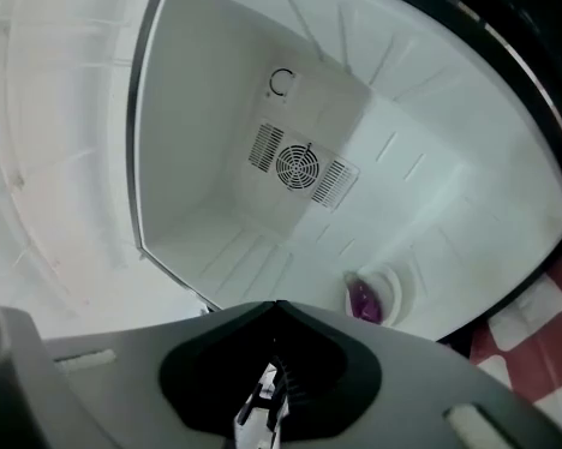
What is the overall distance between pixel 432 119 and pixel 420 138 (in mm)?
59

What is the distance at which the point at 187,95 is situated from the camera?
0.176m

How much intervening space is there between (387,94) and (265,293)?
1.249ft

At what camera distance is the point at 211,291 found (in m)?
0.281

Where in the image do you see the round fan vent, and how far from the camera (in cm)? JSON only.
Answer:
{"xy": [302, 165], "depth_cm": 32.9}

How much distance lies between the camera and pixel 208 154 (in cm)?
28.2

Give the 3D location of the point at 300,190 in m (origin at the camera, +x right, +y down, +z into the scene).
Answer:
(0.040, -0.068, 0.356)

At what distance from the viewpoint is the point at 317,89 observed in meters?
0.254

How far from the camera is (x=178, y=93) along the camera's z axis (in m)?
0.163

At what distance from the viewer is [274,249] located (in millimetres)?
408

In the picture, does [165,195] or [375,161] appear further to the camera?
[375,161]

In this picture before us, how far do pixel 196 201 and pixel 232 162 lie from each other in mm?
109

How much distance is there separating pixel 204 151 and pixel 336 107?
230 mm

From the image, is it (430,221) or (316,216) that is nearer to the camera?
(430,221)

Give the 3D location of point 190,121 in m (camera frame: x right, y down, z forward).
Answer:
(-0.122, -0.137, 0.208)

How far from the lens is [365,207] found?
329 mm

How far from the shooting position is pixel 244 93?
0.255 meters

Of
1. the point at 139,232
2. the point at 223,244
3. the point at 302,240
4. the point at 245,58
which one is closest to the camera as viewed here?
the point at 245,58
